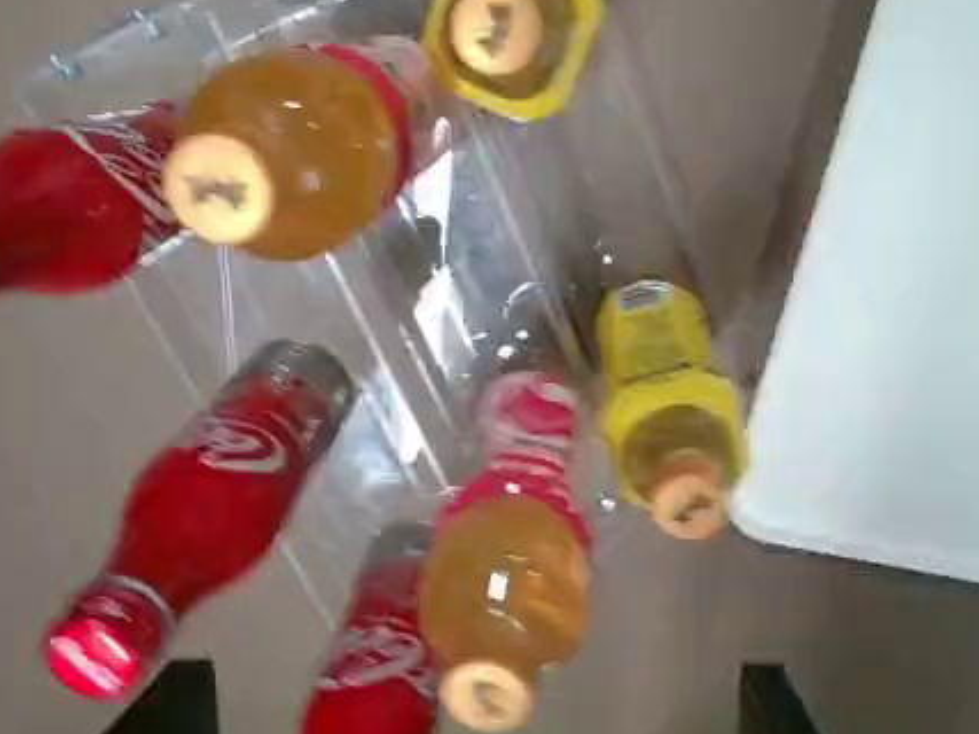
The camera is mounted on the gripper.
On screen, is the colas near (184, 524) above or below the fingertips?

Above

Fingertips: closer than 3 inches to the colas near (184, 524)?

No

